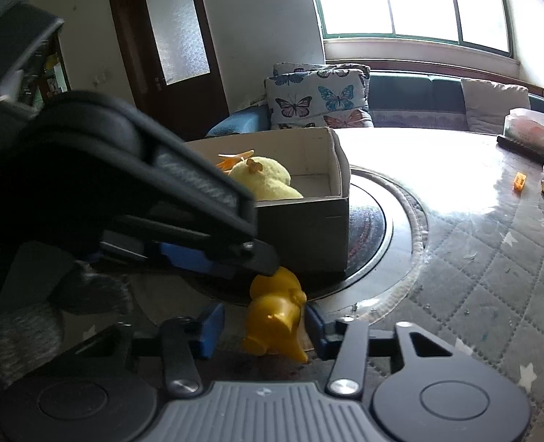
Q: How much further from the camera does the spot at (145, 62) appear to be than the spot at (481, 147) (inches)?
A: 63.6
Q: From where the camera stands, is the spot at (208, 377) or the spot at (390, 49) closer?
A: spot at (208, 377)
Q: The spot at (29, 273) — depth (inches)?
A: 2.7
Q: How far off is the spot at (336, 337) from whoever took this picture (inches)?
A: 3.6
